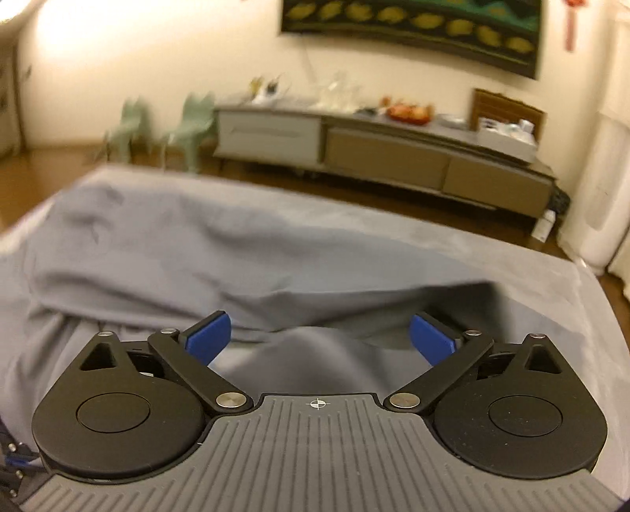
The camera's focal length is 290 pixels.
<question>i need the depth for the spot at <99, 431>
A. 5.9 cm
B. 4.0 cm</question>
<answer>B</answer>
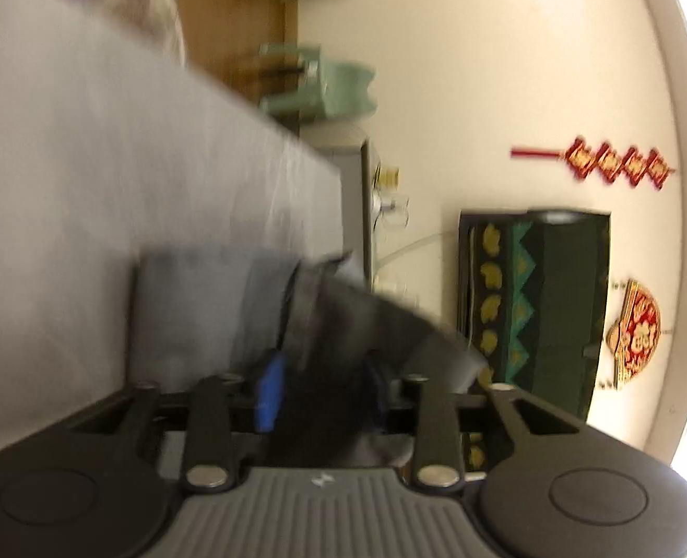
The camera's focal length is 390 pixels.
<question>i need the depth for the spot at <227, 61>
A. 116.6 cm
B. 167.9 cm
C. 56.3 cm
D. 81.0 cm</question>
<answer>A</answer>
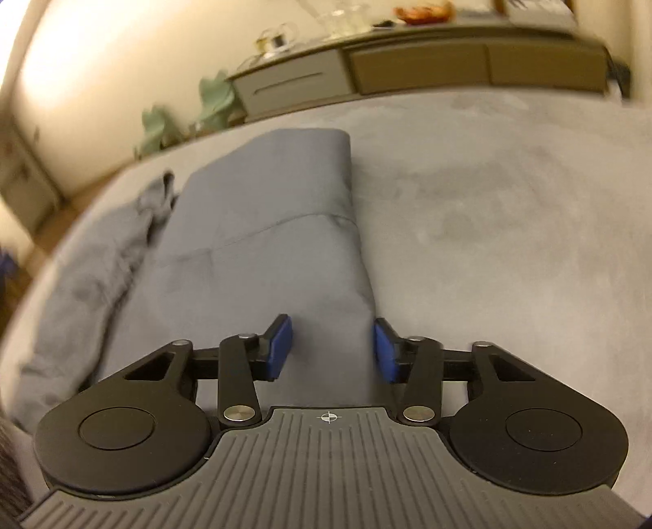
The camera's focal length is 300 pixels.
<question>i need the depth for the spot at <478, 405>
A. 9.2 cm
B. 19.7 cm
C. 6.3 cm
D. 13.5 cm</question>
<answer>C</answer>
